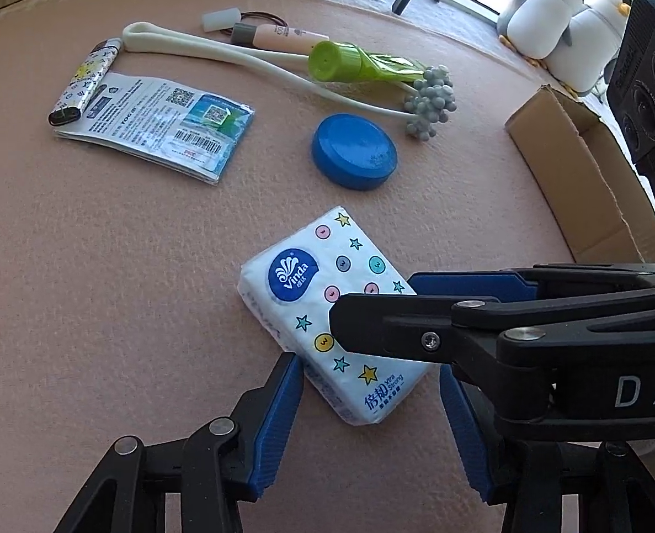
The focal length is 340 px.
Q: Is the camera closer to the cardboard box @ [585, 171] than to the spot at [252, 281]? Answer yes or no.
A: No
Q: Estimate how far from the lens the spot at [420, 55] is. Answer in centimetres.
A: Around 28.9 centimetres.
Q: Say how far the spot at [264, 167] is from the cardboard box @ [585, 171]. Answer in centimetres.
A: Around 24.9 centimetres.
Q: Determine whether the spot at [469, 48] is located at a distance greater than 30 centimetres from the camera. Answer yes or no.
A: Yes
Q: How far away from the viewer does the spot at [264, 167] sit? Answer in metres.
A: The camera is 0.170 metres from the spot at [264, 167].
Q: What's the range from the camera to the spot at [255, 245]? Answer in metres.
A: 0.152 metres from the camera.
